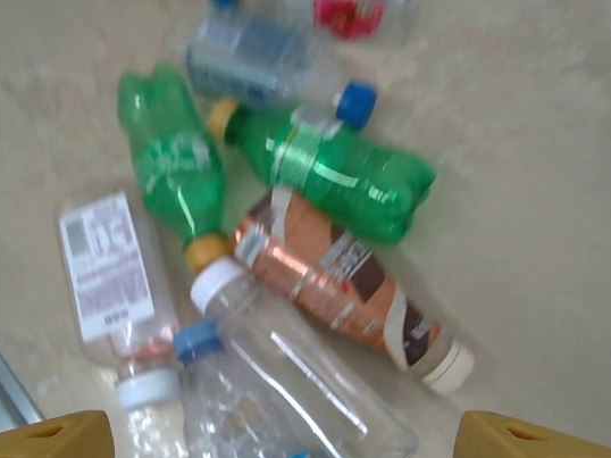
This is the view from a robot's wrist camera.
Relative position in the image: is the white printed label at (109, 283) right or left of the white cap at (226, 269)?
[A] right [B] left
Answer: [B] left
Compared with the blue cap at (357, 102), which side is the green bottle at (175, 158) on in the image, left or right?
[A] right [B] left
Answer: [B] left
Image-space vertical direction needed to move the white cap at (226, 269) onto the blue cap at (357, 102): up or down?
[A] up [B] down
Answer: [A] up
